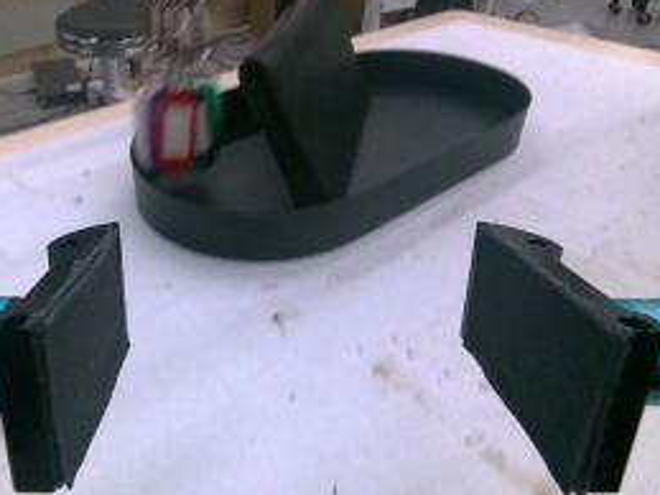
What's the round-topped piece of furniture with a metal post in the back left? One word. Stool
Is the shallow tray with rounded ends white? No, it's black.
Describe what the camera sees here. Two black gripper jaws are open over a smudged white tabletop, with a black oval tray holding a dark wallet-like item and a bunch of keys with colored tags at its left end.
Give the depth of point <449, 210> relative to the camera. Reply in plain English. In this image, the depth of point <449, 210> is roughly 331 millimetres.
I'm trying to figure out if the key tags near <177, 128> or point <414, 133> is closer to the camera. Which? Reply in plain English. Of point <414, 133> and the key tags near <177, 128>, the one nearer the lens is the key tags near <177, 128>.
